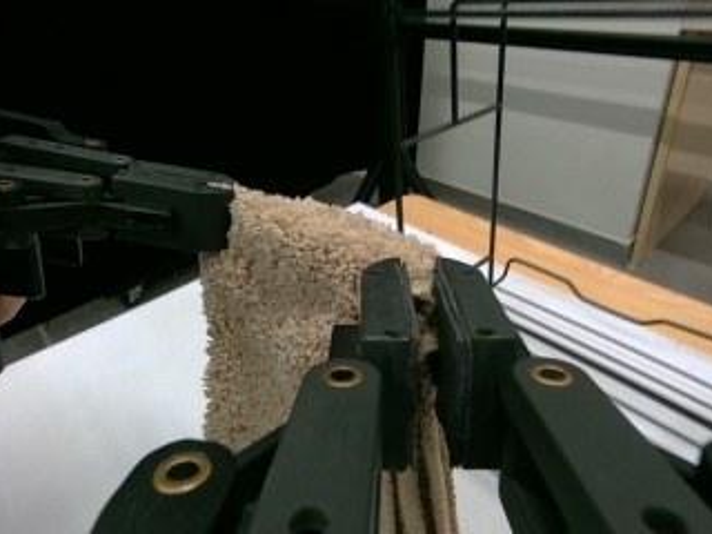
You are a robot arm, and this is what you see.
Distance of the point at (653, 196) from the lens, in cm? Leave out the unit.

129.7

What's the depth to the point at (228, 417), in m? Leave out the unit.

0.178

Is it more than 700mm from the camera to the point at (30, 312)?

Yes

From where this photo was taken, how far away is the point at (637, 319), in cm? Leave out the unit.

43.5

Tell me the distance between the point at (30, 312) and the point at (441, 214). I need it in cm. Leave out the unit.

129.4

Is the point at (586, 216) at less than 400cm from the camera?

Yes

